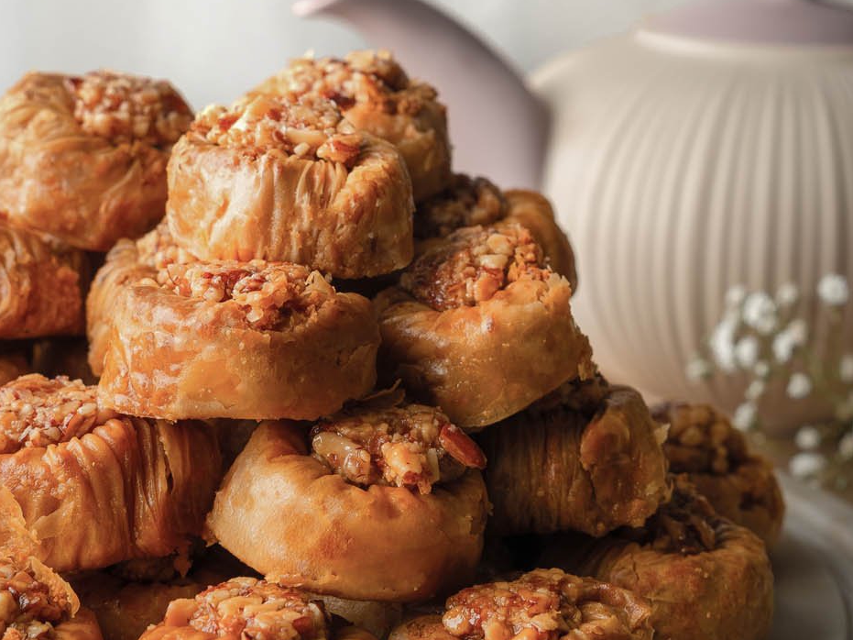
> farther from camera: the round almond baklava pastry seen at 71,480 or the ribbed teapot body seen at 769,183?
ribbed teapot body
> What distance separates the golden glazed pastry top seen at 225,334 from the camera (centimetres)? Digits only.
47.7
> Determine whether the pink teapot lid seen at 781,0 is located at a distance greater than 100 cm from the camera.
no
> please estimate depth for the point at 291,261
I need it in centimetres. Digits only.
49.3
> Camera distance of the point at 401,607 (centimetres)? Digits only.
49.4
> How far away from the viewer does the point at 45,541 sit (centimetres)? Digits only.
48.3
